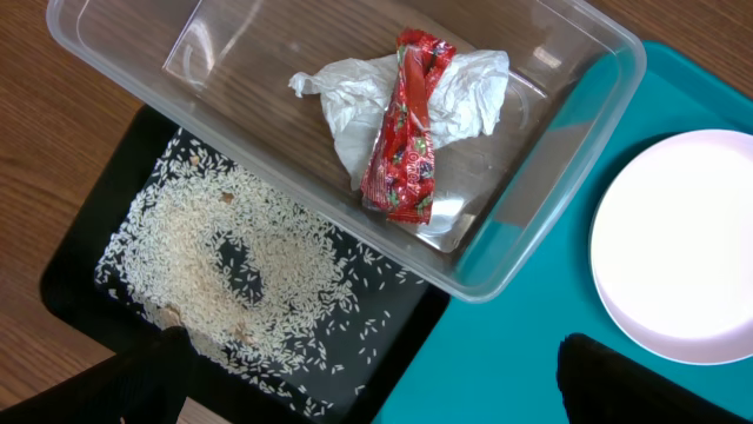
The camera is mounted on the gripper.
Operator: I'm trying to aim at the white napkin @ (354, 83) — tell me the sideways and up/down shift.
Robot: left 16 mm, up 38 mm
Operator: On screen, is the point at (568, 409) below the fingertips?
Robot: yes
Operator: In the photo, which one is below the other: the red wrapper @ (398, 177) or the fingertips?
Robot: the fingertips
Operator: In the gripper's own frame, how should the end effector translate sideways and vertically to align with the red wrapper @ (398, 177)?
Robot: right 14 mm, down 23 mm
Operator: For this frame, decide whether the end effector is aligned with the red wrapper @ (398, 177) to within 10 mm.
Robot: no
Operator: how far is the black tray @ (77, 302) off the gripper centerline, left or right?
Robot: left 244 mm
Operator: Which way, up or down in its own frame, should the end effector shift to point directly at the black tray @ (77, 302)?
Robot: down
